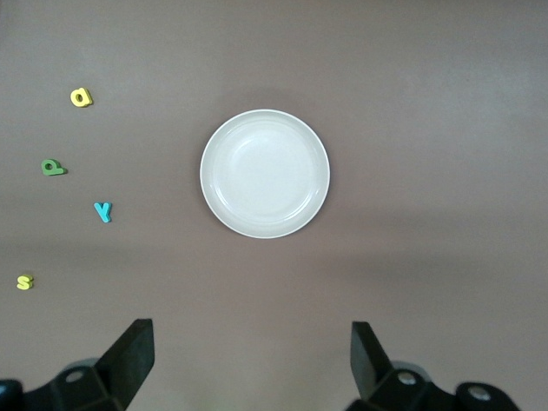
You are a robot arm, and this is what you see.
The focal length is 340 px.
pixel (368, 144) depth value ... 52.8 cm.
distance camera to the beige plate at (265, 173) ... 53.3 cm.
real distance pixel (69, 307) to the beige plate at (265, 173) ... 41.6 cm.
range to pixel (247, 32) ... 49.4 cm.
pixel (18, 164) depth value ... 53.2 cm.
